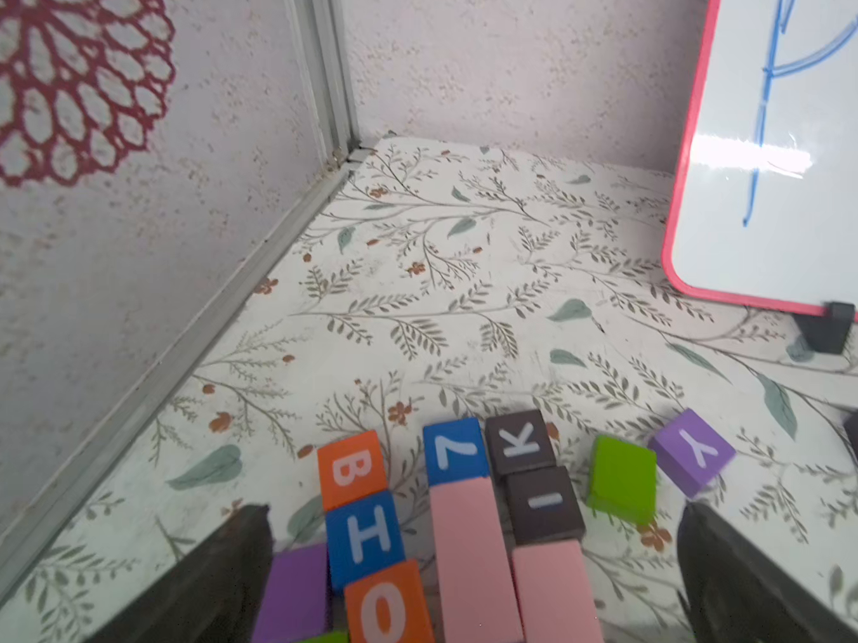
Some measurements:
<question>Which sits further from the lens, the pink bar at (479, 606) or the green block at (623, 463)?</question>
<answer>The green block</answer>
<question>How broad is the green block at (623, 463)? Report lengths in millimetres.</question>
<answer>30 millimetres</answer>
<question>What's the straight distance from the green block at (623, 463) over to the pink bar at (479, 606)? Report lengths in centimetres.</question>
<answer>8.8 centimetres</answer>
